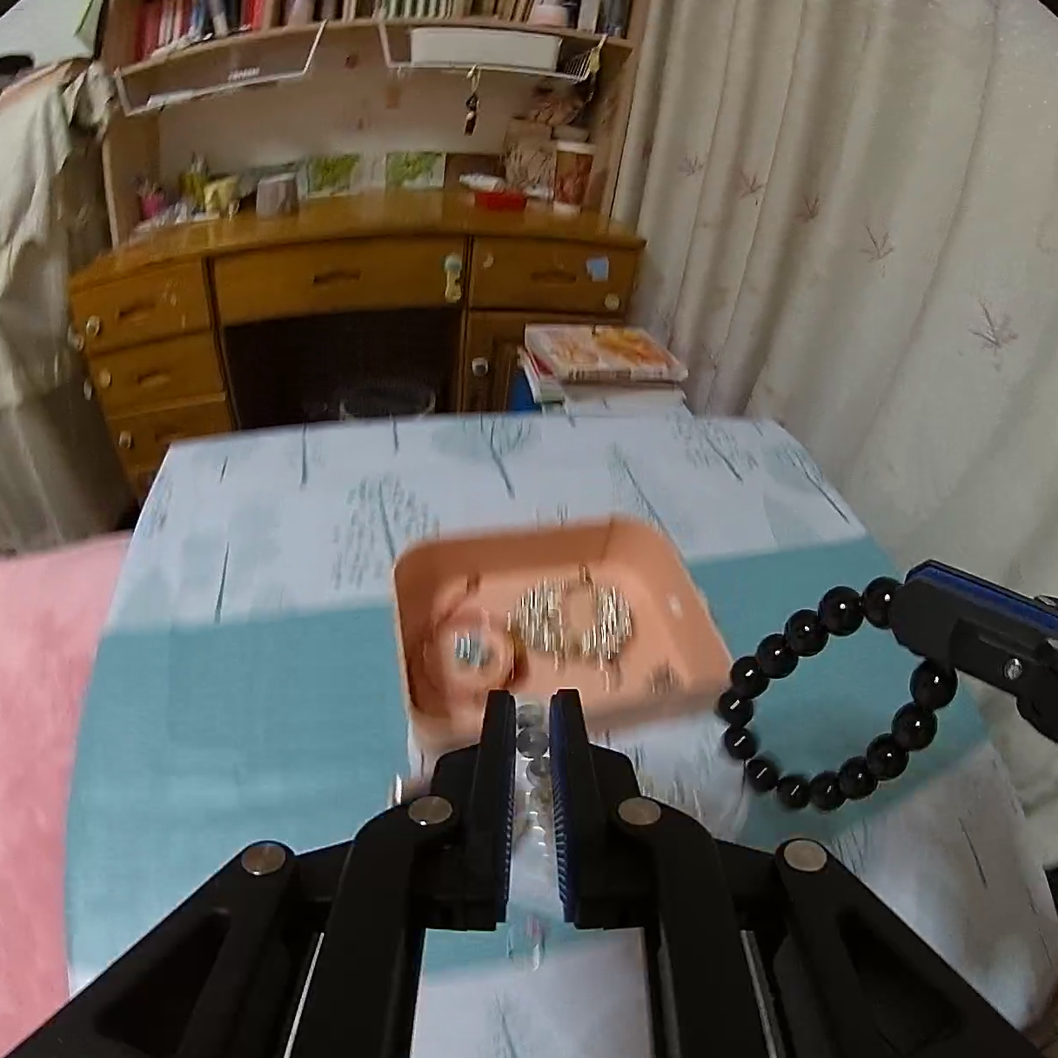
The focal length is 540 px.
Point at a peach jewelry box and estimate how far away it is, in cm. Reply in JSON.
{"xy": [459, 589], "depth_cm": 35.4}
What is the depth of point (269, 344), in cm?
107.6
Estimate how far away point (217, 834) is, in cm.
22.9
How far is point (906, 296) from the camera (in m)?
0.41
